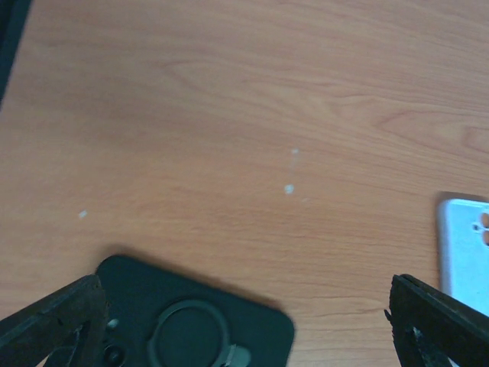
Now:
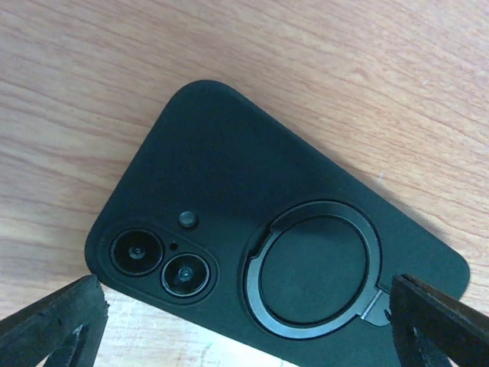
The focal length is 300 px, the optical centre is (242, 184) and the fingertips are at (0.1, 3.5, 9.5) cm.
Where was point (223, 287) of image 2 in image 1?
[135, 360]
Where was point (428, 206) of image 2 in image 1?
[261, 287]
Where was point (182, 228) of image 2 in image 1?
[110, 330]
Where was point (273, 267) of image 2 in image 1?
[163, 342]
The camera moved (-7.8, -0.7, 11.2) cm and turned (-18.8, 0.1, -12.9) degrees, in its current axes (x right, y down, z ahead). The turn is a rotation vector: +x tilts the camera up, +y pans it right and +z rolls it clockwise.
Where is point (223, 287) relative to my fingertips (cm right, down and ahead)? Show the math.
Match in image 1: (135, 360)
Lens distortion: small
Without the rotation = (135, 360) rotated by (18.8, -0.1, 12.9) degrees = (124, 222)
Shift in x = 124 − 223 = -99 px
Pixels from centre = 124 − 242 = -118 px
Depth = (focal length × move right − pixels from centre × move ahead) ÷ shift = (300 × (-7.8) − (-118) × 11.2) ÷ (-99) = (-2340 − (-1321.6)) ÷ (-99) = -1018.4 ÷ (-99) = 10.3 cm
Right of the camera = (x − centre x) × depth ÷ focal length = (223 − 242) × 10.3 ÷ 300 = -0.7 cm
Down from the camera = (y − centre y) × depth ÷ focal length = (287 − 184) × 10.3 ÷ 300 = 3.5 cm
From the fingertips = (right, down, depth) − fingertips = (-0.7, 3.5, 10.3) − (0.1, 3.5, 9.5) = (-0.8, 0.0, 0.8) cm
Would the fingertips close on that exact spot? maybe
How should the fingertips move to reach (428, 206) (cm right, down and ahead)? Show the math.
Match in image 1: (261, 287)
Lens distortion: small
Without the rotation = (261, 287) rotated by (18.8, -0.1, 12.9) degrees = (248, 187)
Shift in x = 248 − 428 = -180 px
Pixels from centre = 248 − 242 = 6 px
Depth = (focal length × move right − pixels from centre × move ahead) ÷ shift = (300 × (-7.8) − 6 × 11.2) ÷ (-180) = (-2340 − 67.2) ÷ (-180) = -2407.2 ÷ (-180) = 13.4 cm
Right of the camera = (x − centre x) × depth ÷ focal length = (428 − 242) × 13.4 ÷ 300 = 8.3 cm
Down from the camera = (y − centre y) × depth ÷ focal length = (206 − 184) × 13.4 ÷ 300 = 1.0 cm
From the fingertips = (right, down, depth) − fingertips = (8.3, 1.0, 13.4) − (0.1, 3.5, 9.5) = (8.2, -2.5, 3.9) cm
Would the fingertips close on that exact spot? no
